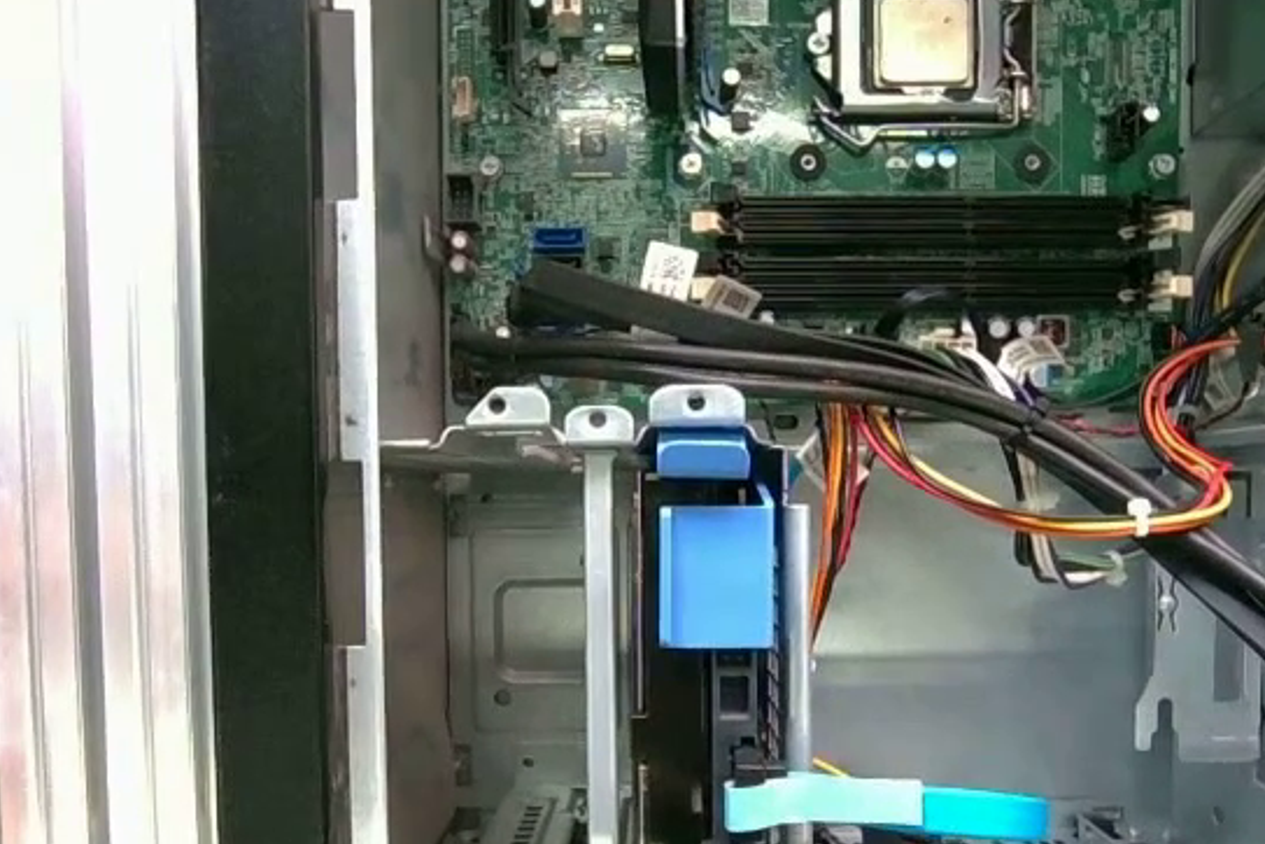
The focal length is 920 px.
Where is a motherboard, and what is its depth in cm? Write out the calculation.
Location: (846, 141)
Edges: (448, 184), (1179, 184)
Apparent size = 1179 − 448 = 731 px
Physical size ≈ 24.3 cm
Distance from the camera = focal length × physical size ÷ apparent size = 920 × 24.3 ÷ 731 = 30.6 cm
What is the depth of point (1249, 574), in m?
0.220
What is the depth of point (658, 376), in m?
0.239
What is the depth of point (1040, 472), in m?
0.260
